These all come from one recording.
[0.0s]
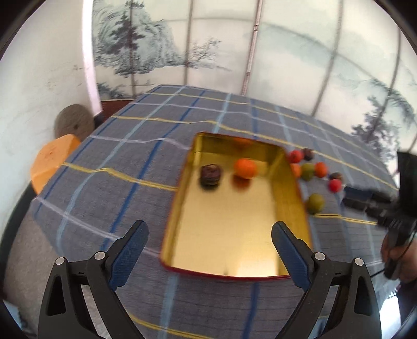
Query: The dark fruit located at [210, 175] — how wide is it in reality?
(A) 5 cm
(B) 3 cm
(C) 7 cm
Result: B
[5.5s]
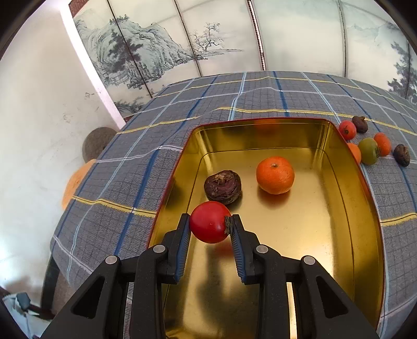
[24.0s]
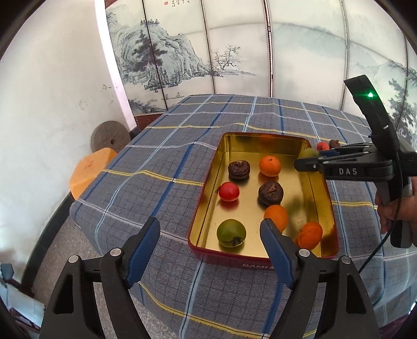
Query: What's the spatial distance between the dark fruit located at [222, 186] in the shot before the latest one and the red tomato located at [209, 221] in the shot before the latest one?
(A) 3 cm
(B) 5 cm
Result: B
